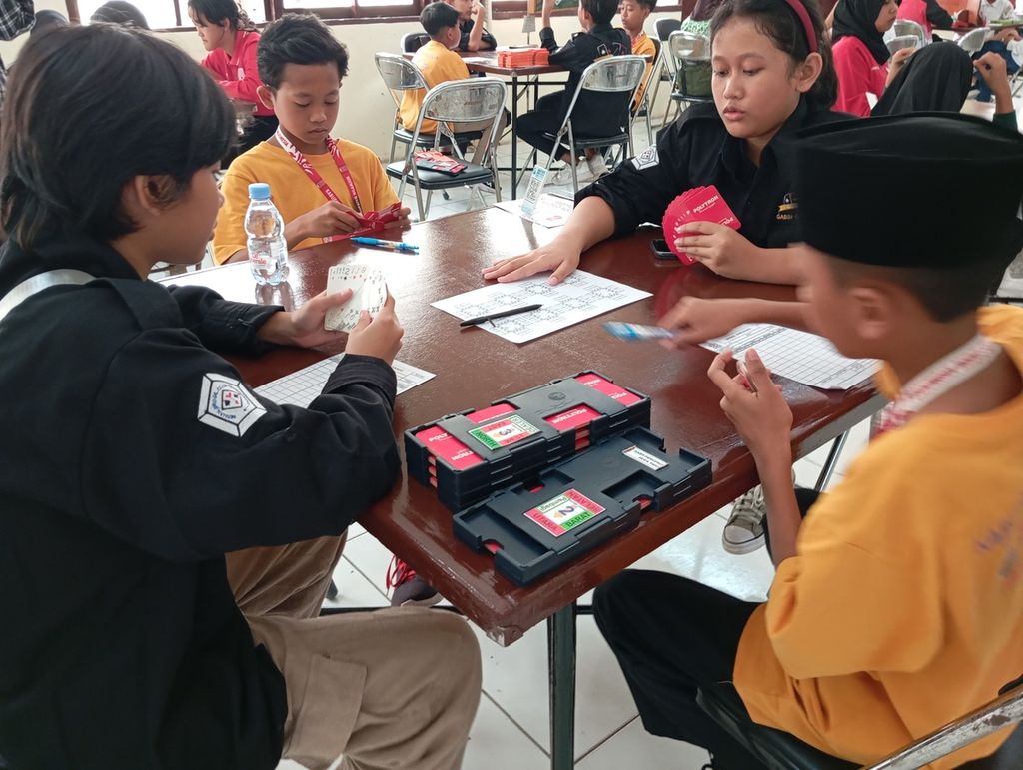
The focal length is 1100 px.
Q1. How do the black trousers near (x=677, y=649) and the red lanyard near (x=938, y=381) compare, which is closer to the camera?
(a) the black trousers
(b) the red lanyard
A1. b

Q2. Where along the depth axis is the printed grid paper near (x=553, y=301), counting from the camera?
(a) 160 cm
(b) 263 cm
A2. a

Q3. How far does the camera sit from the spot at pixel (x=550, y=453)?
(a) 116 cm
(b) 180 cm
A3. a

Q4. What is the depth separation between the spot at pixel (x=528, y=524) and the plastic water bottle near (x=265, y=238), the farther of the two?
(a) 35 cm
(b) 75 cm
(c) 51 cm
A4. b

